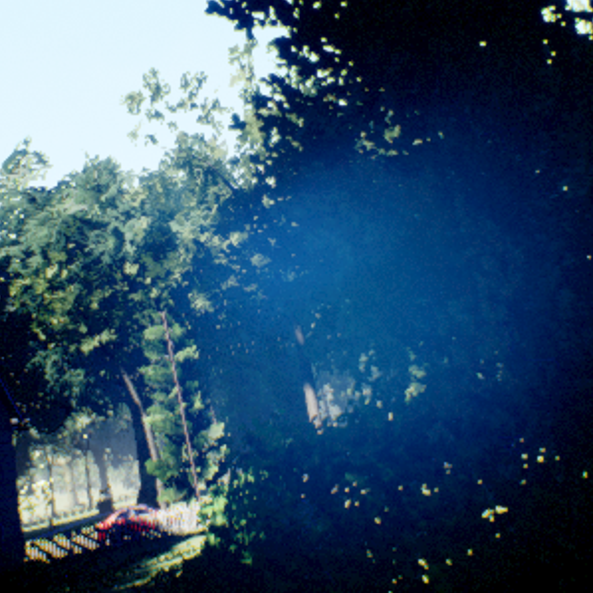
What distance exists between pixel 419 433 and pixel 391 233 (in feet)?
7.87

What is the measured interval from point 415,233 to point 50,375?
208 ft

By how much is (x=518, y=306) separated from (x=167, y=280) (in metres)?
57.5

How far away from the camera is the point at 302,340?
1315 inches

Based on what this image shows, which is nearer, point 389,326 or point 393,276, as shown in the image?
point 393,276

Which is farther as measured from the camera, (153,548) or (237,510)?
(153,548)

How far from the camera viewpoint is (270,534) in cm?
620

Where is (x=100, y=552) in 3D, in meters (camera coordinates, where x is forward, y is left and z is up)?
(33.17, 10.18, -12.89)

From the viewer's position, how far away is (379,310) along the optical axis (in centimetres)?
621

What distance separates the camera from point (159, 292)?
197 feet

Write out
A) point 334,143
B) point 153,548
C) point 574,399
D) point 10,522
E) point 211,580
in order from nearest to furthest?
point 574,399
point 334,143
point 211,580
point 10,522
point 153,548

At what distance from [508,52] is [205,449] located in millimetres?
52437

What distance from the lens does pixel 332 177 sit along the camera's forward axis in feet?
17.0

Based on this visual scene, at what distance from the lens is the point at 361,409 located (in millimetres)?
6705

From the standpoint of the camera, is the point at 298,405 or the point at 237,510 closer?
the point at 237,510

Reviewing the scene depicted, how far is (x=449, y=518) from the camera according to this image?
6165mm

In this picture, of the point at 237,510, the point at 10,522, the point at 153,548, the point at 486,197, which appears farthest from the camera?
the point at 153,548

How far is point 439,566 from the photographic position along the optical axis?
6.03 meters

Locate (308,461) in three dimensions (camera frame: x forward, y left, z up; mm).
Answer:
(6371, -72, -1536)

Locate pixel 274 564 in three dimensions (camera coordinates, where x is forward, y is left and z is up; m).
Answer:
(6.16, 0.24, -2.40)

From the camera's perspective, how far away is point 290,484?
6.42 metres

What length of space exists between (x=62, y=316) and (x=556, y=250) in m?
61.9

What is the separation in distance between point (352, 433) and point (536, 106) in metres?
3.45
